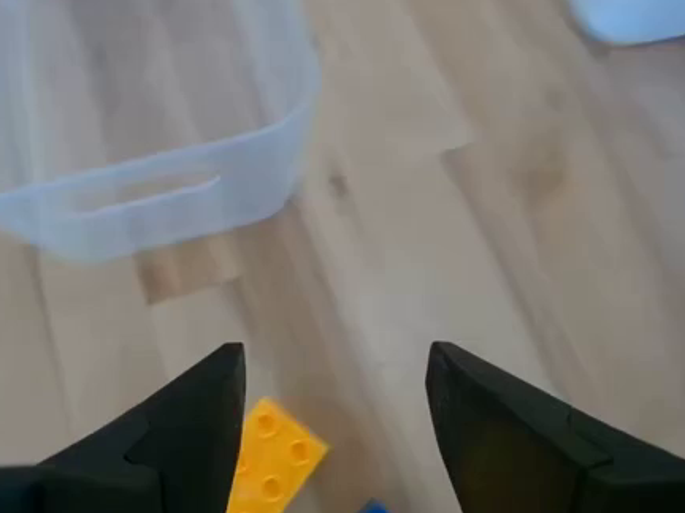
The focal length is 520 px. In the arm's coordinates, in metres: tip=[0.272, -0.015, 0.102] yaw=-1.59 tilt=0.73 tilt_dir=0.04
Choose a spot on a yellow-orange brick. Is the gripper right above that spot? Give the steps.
Yellow-orange brick: at (264, 467)
Where the gripper would land: (329, 415)
Gap right in the picture: about -0.025 m
Gap up in the picture: about -0.020 m
Picture right, in the arm's axes = (cos(yaw), sin(yaw)) = (cos(-1.59), sin(-1.59)) = (-0.019, -1.000)
Picture up, in the arm's axes = (-sin(yaw), cos(yaw)) = (1.000, -0.019)
Move = gap right * picture right + gap up * picture up = -0.025 * (-0.019, -1.000) + (-0.020) * (1.000, -0.019) = (-0.020, 0.025) m
Goal = tip + move = (0.272, -0.015) + (-0.020, 0.025) = (0.252, 0.010) m
Length of the move = sqrt((-0.020)^2 + 0.025^2) = 0.032 m
Lined up (within 0.02 m)? 0.032 >= 0.02, so no
